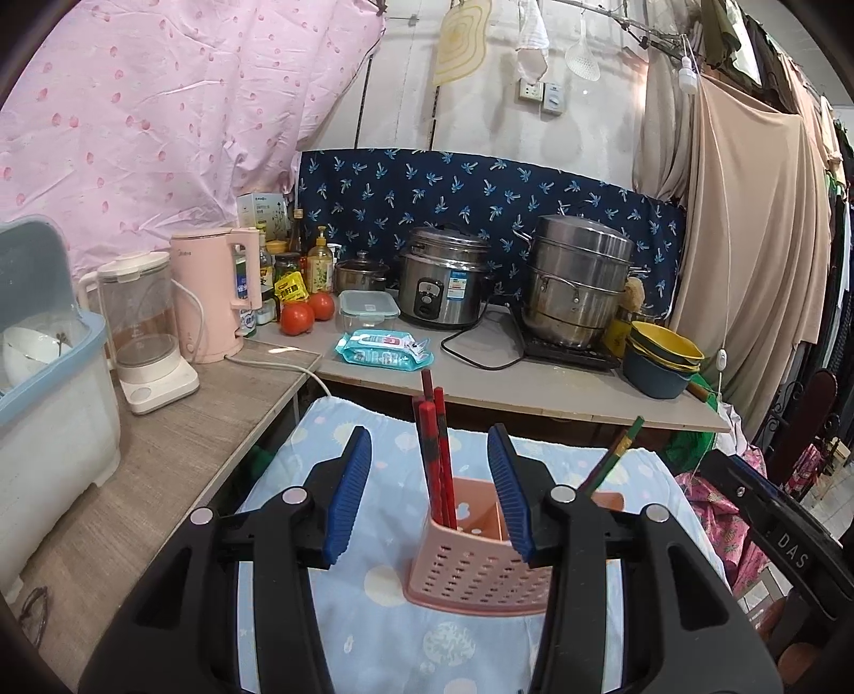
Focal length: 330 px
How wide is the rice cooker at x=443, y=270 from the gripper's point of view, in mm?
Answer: Probably around 232 mm.
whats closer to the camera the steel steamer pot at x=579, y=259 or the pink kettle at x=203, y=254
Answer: The pink kettle is closer.
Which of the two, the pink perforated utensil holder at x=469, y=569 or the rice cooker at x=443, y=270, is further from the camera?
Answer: My answer is the rice cooker.
